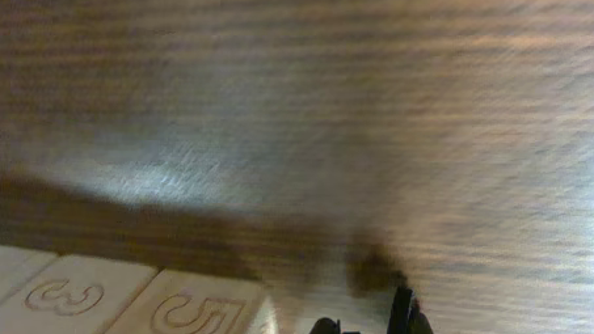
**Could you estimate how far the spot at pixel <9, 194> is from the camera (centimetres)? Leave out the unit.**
11.8

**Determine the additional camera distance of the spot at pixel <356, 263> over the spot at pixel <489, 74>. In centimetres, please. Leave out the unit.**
2.6

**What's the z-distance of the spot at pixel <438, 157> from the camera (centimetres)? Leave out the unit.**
7.5

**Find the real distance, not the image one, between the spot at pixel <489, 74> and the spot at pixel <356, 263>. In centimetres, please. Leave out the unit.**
4.8

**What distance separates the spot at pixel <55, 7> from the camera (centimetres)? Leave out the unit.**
8.7

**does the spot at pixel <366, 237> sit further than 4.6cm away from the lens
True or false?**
true

